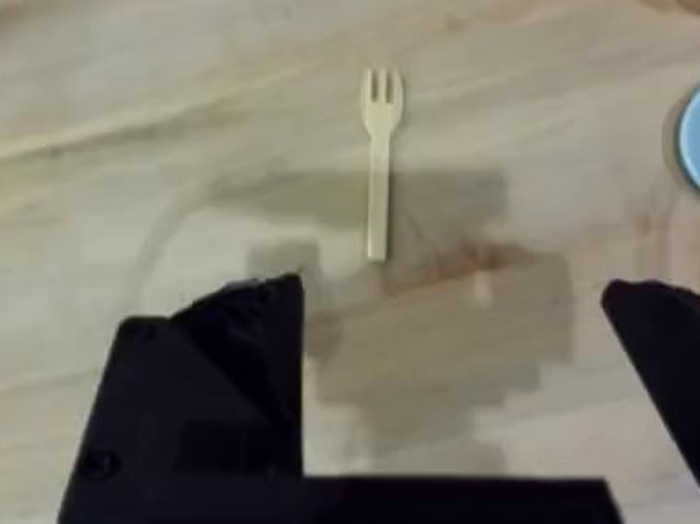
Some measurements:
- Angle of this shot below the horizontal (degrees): 89
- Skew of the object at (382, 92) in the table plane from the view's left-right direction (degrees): 90
